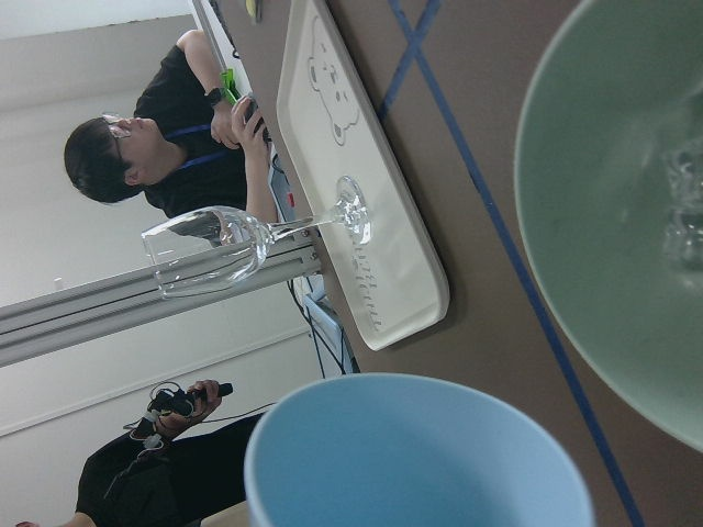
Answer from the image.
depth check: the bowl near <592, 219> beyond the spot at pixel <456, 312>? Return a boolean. false
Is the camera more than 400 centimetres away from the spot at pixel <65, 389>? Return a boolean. false
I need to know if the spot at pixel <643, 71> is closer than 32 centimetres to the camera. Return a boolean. true
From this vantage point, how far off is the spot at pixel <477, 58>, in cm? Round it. I'd estimate 28 centimetres.
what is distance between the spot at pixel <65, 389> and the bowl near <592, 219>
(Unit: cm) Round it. Approximately 257 centimetres.
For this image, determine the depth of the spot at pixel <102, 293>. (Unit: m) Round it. I'd estimate 0.60 metres.
